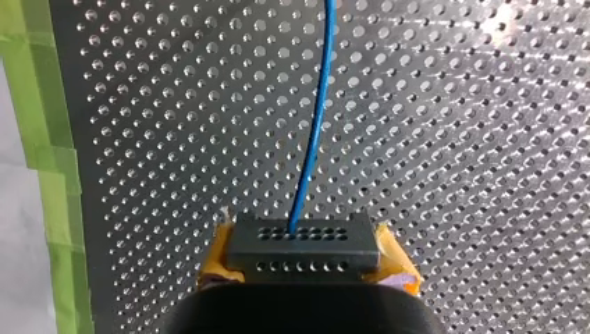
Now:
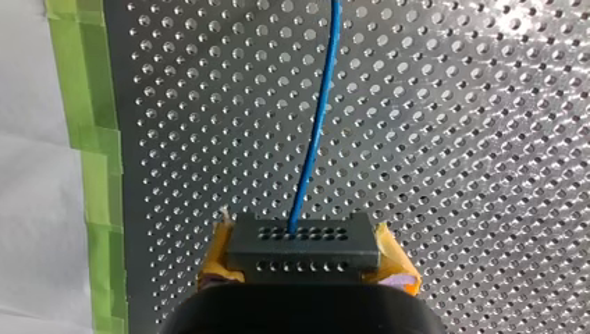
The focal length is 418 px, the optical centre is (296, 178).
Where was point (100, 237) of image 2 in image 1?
[63, 258]
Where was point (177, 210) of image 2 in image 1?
[137, 228]
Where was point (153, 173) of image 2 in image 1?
[112, 191]
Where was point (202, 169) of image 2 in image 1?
[160, 185]
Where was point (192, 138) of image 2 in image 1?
[149, 155]
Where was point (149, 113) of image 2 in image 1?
[104, 131]
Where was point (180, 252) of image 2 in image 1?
[143, 270]
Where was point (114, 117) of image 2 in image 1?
[70, 136]
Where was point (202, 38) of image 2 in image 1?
[153, 56]
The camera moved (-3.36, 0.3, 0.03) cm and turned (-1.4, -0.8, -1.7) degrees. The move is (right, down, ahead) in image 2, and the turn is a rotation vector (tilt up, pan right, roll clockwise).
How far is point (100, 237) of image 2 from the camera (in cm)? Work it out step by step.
Same point in image 1: (63, 258)
Lens distortion: small
With the camera's turn undone = (63, 258) rotated by (1.4, 0.8, 1.7) degrees = (69, 240)
Parallax in x = 69 - 100 = -31 px
Pixels from centre = 69 - 296 = -227 px
Depth = (focal length * move right - pixels from centre * move ahead) / parallax = (418 * (-3.36) - (-227) * 0.03) / (-31) = (-1404.48 - (-6.81)) / (-31) = -1397.67 / (-31) = 45.1 cm
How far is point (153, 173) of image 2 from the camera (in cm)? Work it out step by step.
Same point in image 1: (112, 191)
Lens distortion: small
With the camera's turn undone = (112, 191) rotated by (1.4, 0.8, 1.7) degrees = (119, 175)
Parallax in x = 119 - 153 = -34 px
Pixels from centre = 119 - 296 = -177 px
Depth = (focal length * move right - pixels from centre * move ahead) / parallax = (418 * (-3.36) - (-177) * 0.03) / (-34) = (-1404.48 - (-5.31)) / (-34) = -1399.17 / (-34) = 41.2 cm
